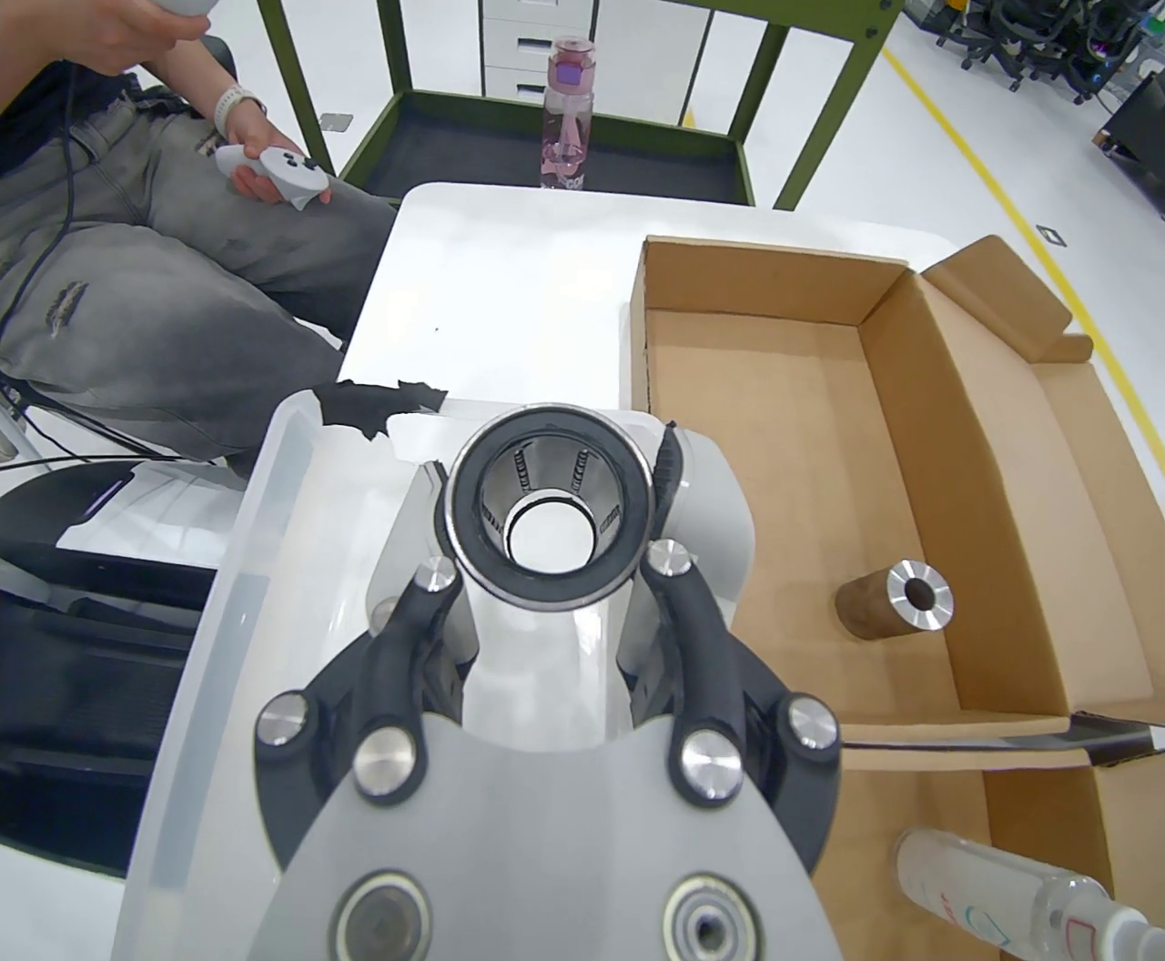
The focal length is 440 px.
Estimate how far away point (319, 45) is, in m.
1.843
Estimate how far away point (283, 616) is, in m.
0.257
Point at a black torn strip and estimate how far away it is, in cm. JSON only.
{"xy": [363, 406], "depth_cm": 21.5}
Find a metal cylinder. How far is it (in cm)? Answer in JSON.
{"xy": [897, 602], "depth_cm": 22.1}
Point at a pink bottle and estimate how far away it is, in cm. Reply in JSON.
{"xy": [565, 117], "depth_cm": 62.9}
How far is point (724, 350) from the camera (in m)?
0.353
